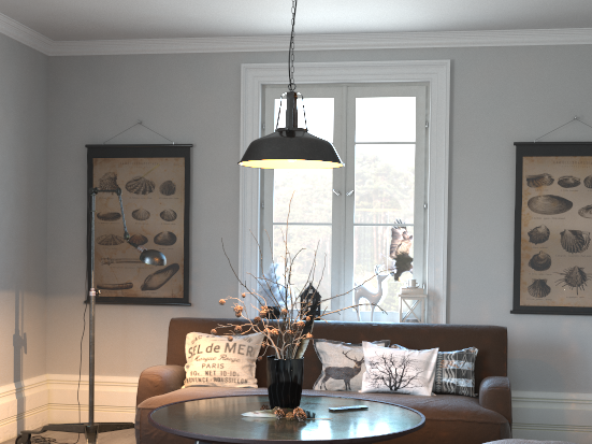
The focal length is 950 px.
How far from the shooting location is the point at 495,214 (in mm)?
6377

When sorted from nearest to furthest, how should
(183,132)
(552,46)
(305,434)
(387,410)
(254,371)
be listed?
(305,434) < (387,410) < (254,371) < (552,46) < (183,132)

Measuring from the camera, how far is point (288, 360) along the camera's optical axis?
4.39 m

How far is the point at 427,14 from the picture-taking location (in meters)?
5.97

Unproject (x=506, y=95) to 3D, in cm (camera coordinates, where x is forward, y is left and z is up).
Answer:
(639, -140, 84)

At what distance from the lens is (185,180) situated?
22.1 ft

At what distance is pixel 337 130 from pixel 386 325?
148cm

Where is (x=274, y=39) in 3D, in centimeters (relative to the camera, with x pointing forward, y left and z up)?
(662, 15, 125)

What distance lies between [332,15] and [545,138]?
163cm

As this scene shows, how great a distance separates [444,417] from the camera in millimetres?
5092

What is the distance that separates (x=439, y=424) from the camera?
16.7 feet

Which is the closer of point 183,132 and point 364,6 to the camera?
point 364,6

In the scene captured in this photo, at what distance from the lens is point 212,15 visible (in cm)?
608

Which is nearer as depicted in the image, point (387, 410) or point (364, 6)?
point (387, 410)

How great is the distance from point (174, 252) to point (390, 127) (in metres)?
1.74

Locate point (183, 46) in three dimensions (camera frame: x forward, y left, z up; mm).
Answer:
(6767, 789, 1222)

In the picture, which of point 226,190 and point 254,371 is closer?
point 254,371

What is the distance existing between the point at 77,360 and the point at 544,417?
10.8 feet

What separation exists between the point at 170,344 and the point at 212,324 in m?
0.30

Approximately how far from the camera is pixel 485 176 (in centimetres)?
640

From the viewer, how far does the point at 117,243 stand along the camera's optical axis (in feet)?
22.3

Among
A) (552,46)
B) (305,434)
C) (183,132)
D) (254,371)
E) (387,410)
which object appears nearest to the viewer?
(305,434)

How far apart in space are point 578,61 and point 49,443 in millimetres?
4254
